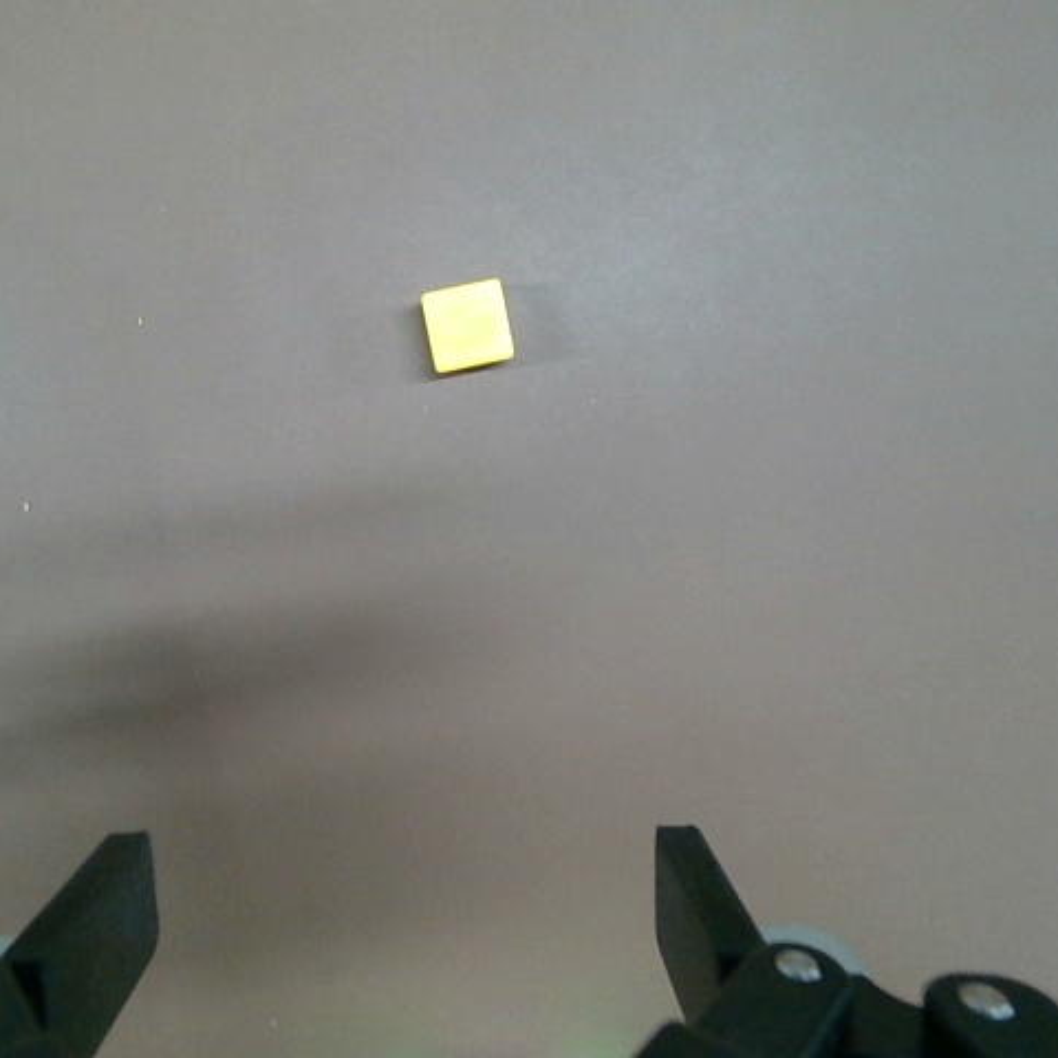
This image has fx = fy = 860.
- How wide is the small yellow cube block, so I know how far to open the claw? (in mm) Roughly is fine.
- 49 millimetres.
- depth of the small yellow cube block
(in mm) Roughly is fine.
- 528 millimetres.
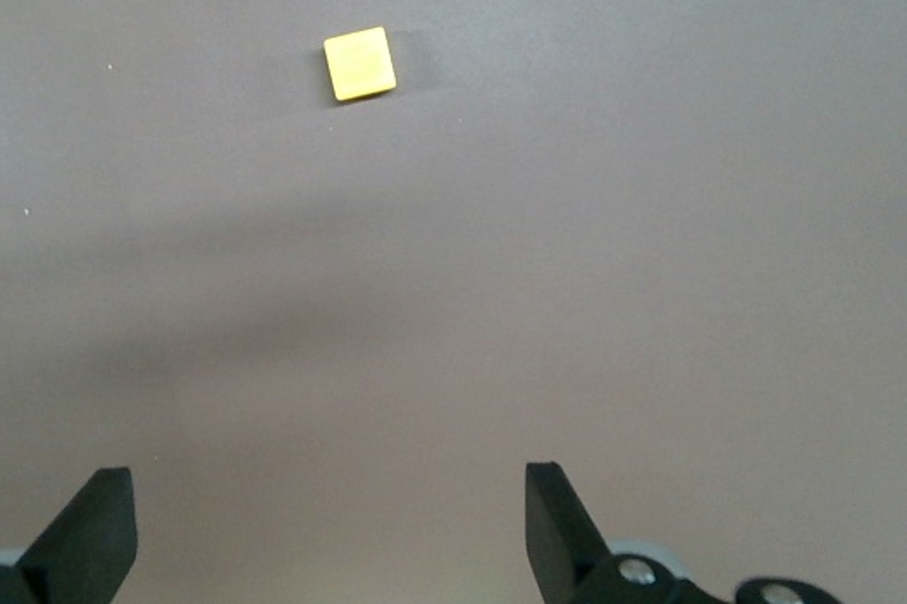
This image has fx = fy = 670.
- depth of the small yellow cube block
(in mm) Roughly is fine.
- 537 millimetres.
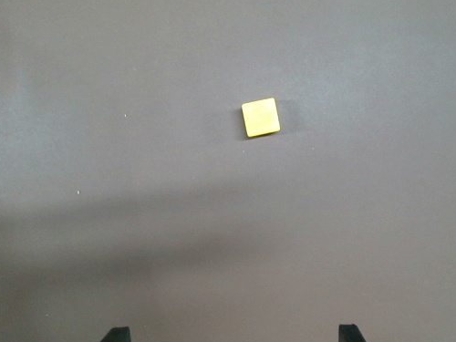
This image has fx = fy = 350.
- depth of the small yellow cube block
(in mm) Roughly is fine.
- 528 millimetres.
